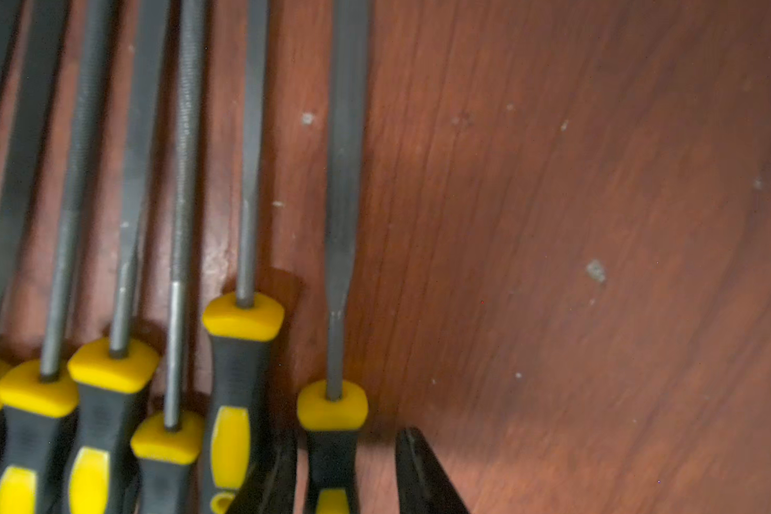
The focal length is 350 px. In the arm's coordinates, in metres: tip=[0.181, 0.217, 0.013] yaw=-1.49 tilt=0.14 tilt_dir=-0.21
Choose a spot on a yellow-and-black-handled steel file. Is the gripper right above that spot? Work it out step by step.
Yellow-and-black-handled steel file: pixel (332, 406)
Going straight down, the gripper lands at: (354, 454)
Error right in the picture ~ -0.006 m
Error up in the picture ~ 0.018 m
Picture right, in the arm's axes = (cos(yaw), sin(yaw)) = (cos(-1.49), sin(-1.49)) = (0.081, -0.997)
Picture up, in the arm's axes = (-sin(yaw), cos(yaw)) = (0.997, 0.081)
Move = error right * picture right + error up * picture up = -0.006 * (0.081, -0.997) + 0.018 * (0.997, 0.081) = (0.017, 0.007) m
New position = tip + move = (0.181, 0.217) + (0.017, 0.007) = (0.198, 0.224) m
Distance to move = sqrt(0.017**2 + 0.007**2) = 0.018 m
Lined up (within 0.02 m)? 0.018 < 0.02, so yes
